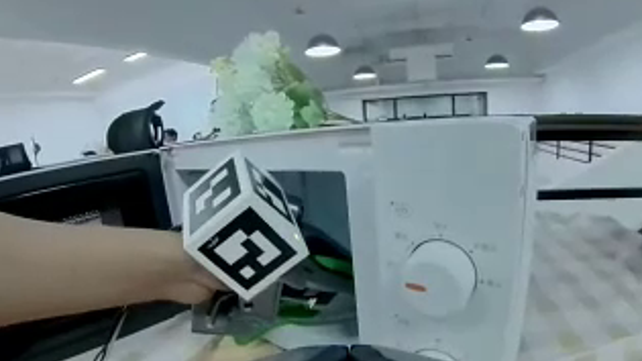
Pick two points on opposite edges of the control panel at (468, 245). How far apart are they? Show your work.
Physical size ≈ 8.8 cm
Edges: (377, 250), (530, 243)
Apparent size = √((530 − 377)² + (250 − 243)²) = 153 px
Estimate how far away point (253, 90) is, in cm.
31.9
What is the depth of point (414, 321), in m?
0.190
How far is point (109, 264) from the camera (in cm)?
21.2
